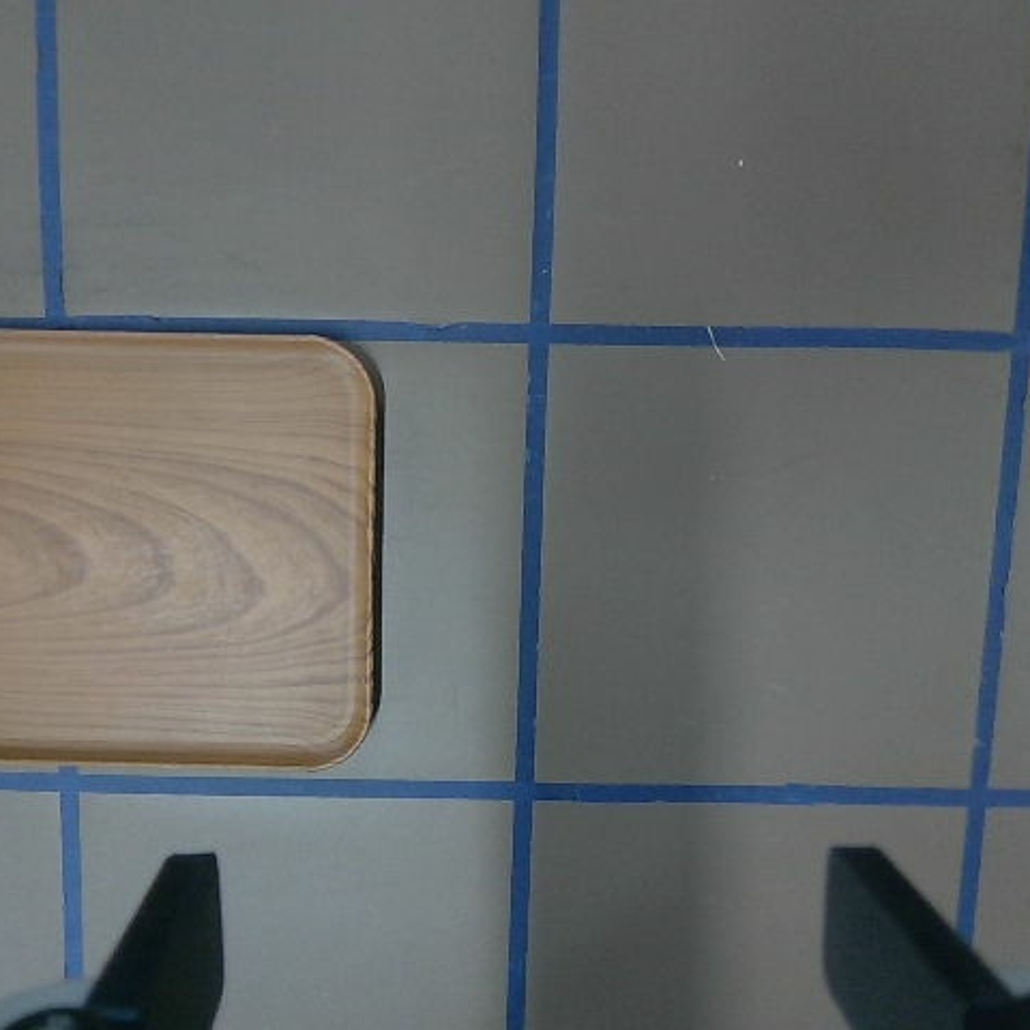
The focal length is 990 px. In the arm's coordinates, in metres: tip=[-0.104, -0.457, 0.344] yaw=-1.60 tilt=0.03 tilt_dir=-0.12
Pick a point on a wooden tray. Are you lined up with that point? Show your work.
Wooden tray: pixel (54, 546)
Where the gripper would land: (467, 571)
Gap right in the picture ≈ -0.213 m
Gap up in the picture ≈ 0.018 m
Picture right, in the arm's axes = (cos(yaw), sin(yaw)) = (cos(-1.60), sin(-1.60)) = (-0.029, -1.000)
Picture up, in the arm's axes = (-sin(yaw), cos(yaw)) = (1.000, -0.029)
Move = gap right × picture right + gap up × picture up = -0.213 × (-0.029, -1.000) + 0.018 × (1.000, -0.029) = (0.024, 0.212) m
Target = tip + move = (-0.104, -0.457) + (0.024, 0.212) = (-0.080, -0.245) m
Length of the move = √(0.024² + 0.212²) = 0.213 m
Lined up (within 0.02 m)? 0.213 ≥ 0.02, so no
